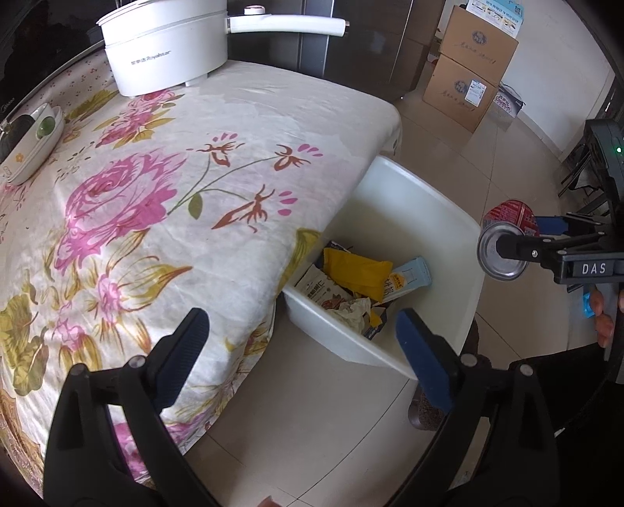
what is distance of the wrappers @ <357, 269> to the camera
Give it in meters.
0.389m, roughly.
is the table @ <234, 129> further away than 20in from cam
No
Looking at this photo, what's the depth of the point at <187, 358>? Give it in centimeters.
8.2cm.
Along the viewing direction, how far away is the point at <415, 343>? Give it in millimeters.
I'd estimate 83mm.
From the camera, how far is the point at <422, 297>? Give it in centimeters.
It's about 36.6cm away.
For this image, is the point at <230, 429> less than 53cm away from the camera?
Yes
